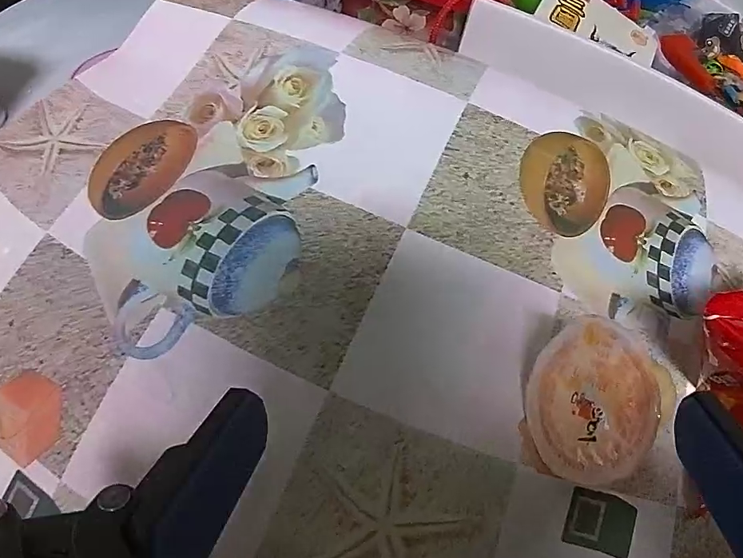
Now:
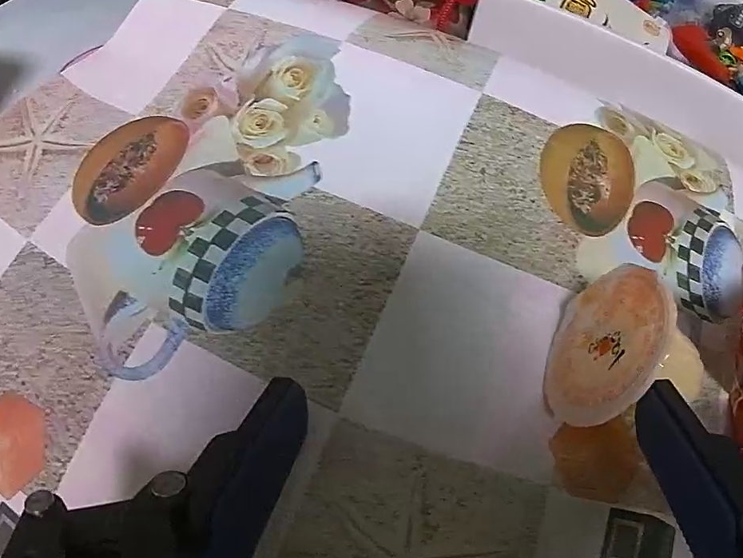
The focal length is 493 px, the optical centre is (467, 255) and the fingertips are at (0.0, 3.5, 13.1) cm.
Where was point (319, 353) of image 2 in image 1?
[314, 337]
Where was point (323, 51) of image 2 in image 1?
[322, 62]
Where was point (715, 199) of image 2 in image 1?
[688, 203]
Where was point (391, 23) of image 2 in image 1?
[386, 36]
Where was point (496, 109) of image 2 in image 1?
[480, 118]
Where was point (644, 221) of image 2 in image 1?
[616, 224]
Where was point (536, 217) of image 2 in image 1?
[514, 219]
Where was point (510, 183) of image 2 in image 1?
[491, 187]
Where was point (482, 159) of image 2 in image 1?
[466, 164]
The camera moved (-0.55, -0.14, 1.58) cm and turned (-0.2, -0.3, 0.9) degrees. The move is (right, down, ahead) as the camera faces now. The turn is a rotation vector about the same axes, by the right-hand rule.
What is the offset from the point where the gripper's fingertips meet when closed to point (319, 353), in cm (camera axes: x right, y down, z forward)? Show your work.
In image 1: (314, 337)
Lens distortion: small
With the camera's turn undone = (314, 337) rotated by (0.2, 0.3, -0.9) degrees = (318, 337)
Shift in y = 337 - 353 = -16 px
Pixels from centre = 337 - 255 = 82 px
Depth = (focal length · move down - pixels from centre · move ahead) / shift = (493 · (-0.14) - 82 · 1.58) / (-16) = (-69.02 - 129.56) / (-16) = -198.58 / (-16) = 12.4 cm
Right of the camera ≈ -3.9 cm
Down from the camera ≈ 2.6 cm
From the fingertips = (right, down, depth) - fingertips = (-3.9, 2.6, 12.4) - (0.0, 3.5, 13.1) = (-3.9, -0.9, -0.7) cm
Between the fingers? maybe
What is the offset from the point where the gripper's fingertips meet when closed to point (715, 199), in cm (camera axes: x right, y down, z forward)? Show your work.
In image 1: (688, 203)
Lens distortion: too large to triangulate
Depth ≈ 19.8 cm
Right of the camera ≈ 11.0 cm
Down from the camera ≈ -2.5 cm
From the fingertips = (right, down, depth) - fingertips = (11.0, -2.5, 19.8) - (0.0, 3.5, 13.1) = (11.0, -6.0, 6.7) cm
Between the fingers? no
